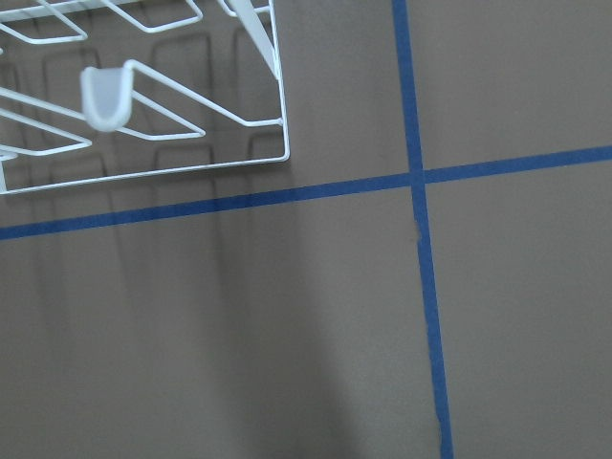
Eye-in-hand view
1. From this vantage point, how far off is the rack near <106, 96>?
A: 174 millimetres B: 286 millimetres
A
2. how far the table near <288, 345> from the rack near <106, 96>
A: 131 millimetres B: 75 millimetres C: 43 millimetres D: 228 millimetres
D
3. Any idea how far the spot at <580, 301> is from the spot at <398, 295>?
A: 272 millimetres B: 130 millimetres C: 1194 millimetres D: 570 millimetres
B
